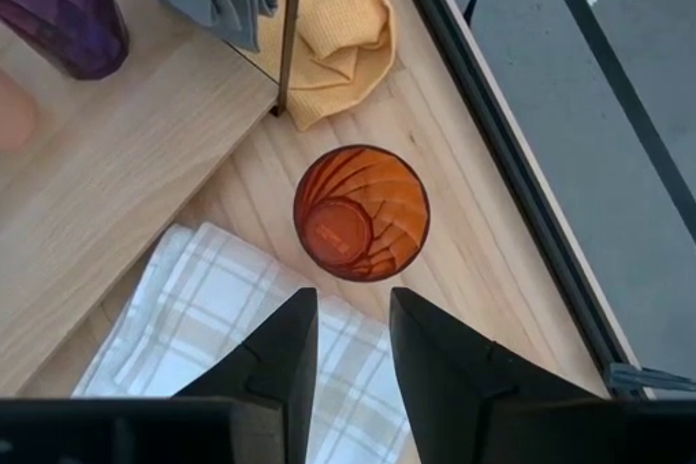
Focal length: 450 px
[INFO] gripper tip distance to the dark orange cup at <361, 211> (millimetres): 287
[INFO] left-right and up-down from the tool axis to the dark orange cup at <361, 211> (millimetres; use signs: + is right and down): 27, 68
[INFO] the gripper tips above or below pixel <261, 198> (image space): below
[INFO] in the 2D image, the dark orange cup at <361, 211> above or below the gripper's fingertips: above
